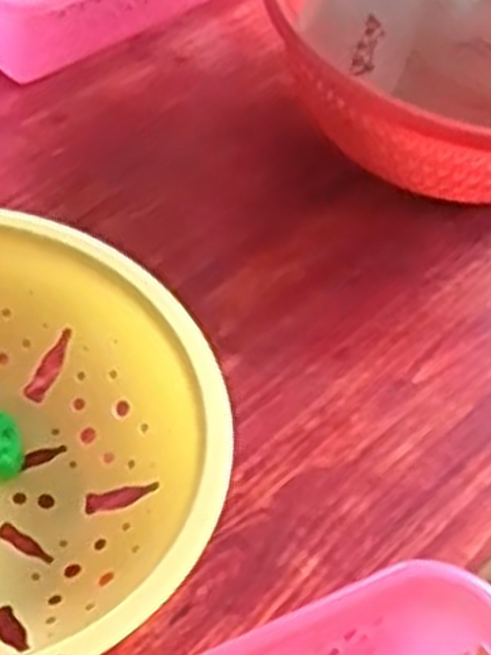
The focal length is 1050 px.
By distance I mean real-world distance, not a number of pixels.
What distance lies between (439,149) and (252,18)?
240 millimetres

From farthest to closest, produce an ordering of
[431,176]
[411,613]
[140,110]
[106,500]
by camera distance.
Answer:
1. [140,110]
2. [431,176]
3. [106,500]
4. [411,613]

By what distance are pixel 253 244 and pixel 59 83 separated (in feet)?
0.595

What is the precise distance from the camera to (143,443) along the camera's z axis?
0.502m

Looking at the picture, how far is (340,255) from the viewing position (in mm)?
635

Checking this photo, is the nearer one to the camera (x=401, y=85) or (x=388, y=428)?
(x=388, y=428)

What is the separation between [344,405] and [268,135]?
219mm

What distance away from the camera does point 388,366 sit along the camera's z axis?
58.2 cm

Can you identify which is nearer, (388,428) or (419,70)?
(388,428)

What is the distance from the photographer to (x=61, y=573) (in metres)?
0.468

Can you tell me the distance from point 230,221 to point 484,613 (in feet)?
1.005

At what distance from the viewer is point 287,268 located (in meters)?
0.621

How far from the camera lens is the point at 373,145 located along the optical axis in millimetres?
620

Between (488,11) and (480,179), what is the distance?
3.72 inches

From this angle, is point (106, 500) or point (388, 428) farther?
point (388, 428)

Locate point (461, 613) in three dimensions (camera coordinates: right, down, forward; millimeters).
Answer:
(85, 113, 414)

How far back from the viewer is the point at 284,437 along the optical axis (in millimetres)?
540

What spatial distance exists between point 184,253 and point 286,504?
176 mm

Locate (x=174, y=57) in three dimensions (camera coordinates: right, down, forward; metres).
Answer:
(-0.050, -0.181, 0.742)

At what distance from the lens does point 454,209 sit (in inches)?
26.39

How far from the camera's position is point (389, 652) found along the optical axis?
0.426 meters

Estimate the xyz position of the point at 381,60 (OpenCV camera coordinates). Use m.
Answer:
(0.075, -0.149, 0.629)

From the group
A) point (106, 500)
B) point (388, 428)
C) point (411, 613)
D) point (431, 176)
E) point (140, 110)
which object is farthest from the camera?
point (140, 110)
